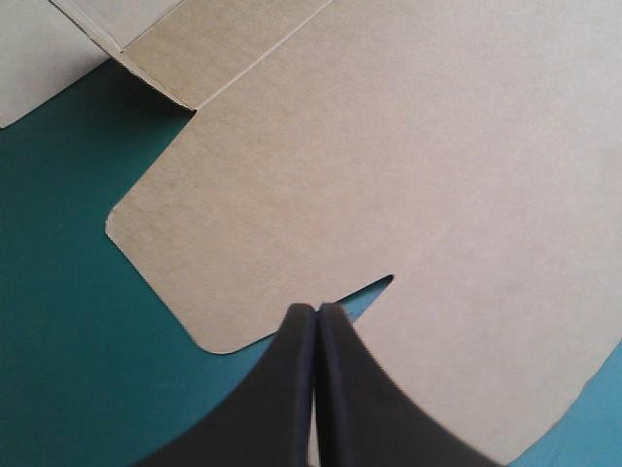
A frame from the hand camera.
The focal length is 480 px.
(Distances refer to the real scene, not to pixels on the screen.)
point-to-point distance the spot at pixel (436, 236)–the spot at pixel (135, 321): 0.172 meters
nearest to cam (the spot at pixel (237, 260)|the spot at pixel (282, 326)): the spot at pixel (282, 326)
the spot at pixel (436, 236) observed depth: 0.278 meters
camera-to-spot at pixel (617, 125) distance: 0.315 meters
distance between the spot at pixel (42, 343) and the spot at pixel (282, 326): 0.198 meters
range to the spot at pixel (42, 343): 0.248 meters
